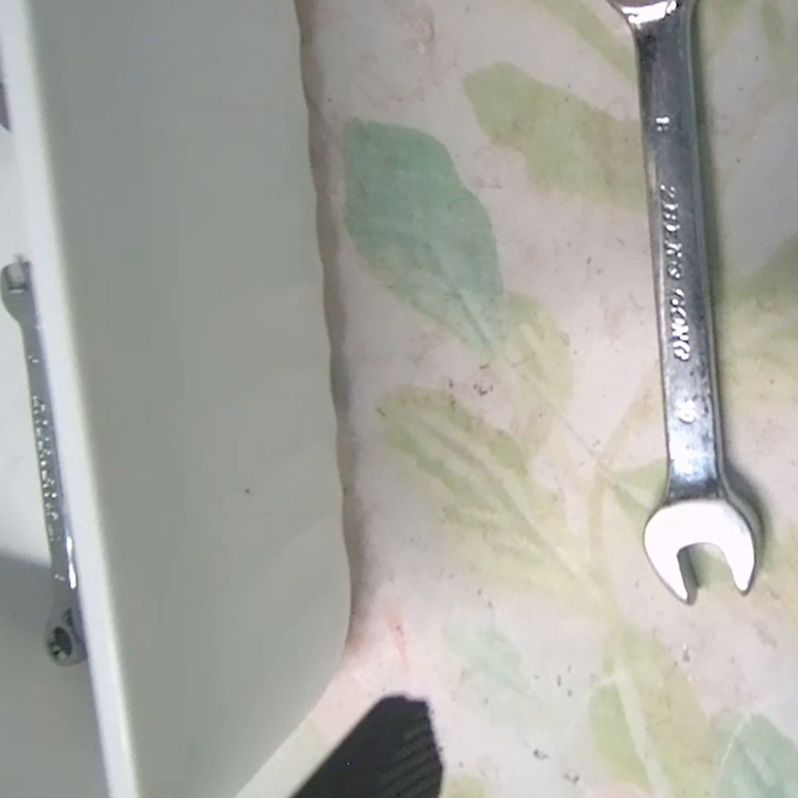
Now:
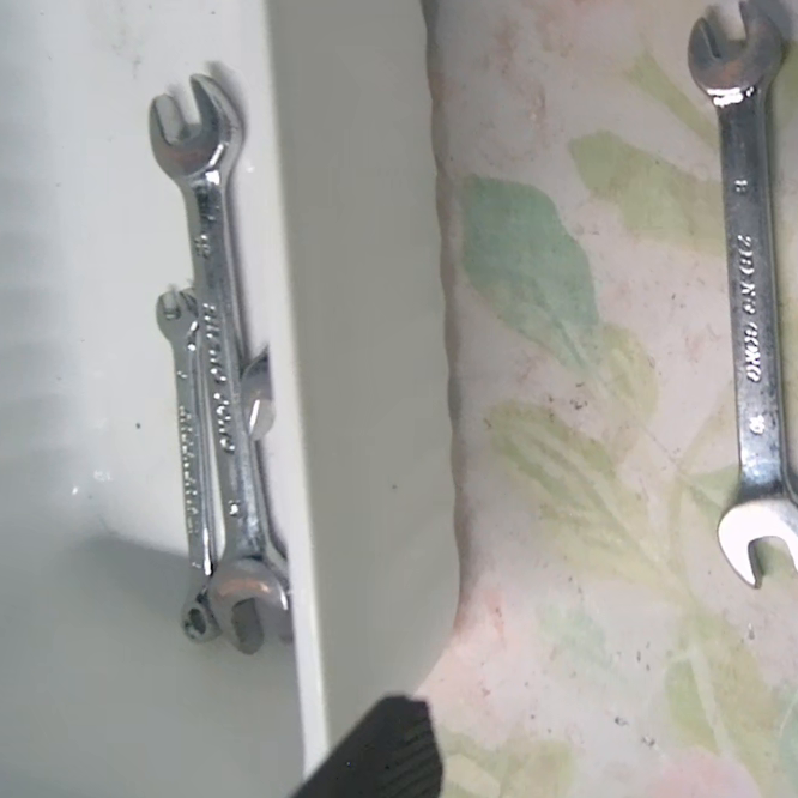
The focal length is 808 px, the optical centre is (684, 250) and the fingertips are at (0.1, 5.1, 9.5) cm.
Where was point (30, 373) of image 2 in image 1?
out of view
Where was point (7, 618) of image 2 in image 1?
out of view
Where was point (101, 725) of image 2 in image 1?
out of view
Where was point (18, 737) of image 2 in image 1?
out of view
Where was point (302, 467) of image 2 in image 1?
[86, 455]
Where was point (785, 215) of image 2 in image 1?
[718, 160]
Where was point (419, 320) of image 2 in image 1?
[289, 292]
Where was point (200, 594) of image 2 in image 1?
[66, 611]
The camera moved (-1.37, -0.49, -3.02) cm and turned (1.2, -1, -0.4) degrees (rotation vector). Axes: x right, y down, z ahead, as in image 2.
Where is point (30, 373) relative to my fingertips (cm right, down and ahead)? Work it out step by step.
In image 1: out of view, so can't triangulate
Depth by eye ≈ 24.4 cm
Right of the camera ≈ -19.8 cm
Down from the camera ≈ 3.5 cm
Offset = (right, down, depth) − fingertips = (-19.8, 3.5, 24.4) − (0.1, 5.1, 9.5) = (-19.9, -1.6, 14.9) cm
Would the fingertips close on that exact spot? no
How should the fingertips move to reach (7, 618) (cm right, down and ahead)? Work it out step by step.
In image 1: out of view, so can't triangulate
Depth by eye ≈ 23.0 cm
Right of the camera ≈ -19.4 cm
Down from the camera ≈ 9.8 cm
Offset = (right, down, depth) − fingertips = (-19.4, 9.8, 23.0) − (0.1, 5.1, 9.5) = (-19.5, 4.7, 13.5) cm
Would the fingertips close on that exact spot? no
